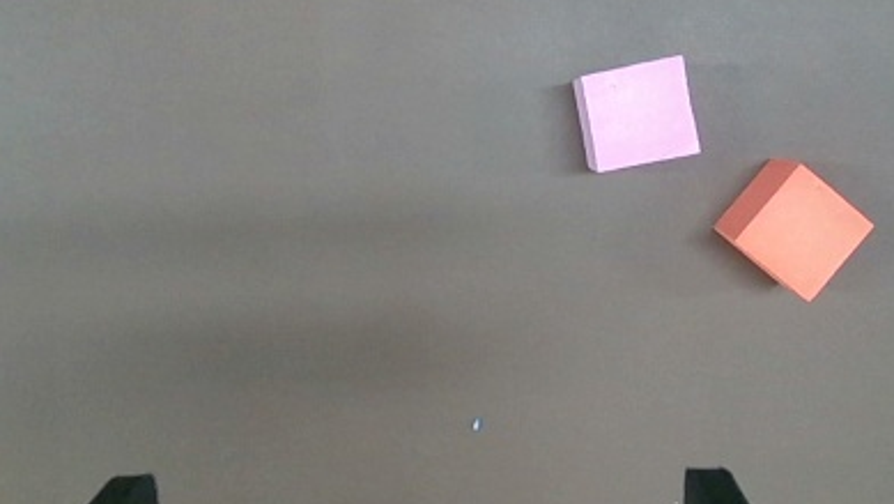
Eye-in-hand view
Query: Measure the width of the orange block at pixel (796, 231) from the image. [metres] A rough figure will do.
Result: It measures about 0.08 m.
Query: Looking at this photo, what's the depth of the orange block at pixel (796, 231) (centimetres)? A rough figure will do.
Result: 54 cm.
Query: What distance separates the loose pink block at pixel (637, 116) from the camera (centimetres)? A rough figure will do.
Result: It's about 54 cm away.
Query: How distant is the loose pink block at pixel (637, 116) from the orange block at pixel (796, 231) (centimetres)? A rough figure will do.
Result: Roughly 12 cm in a straight line.
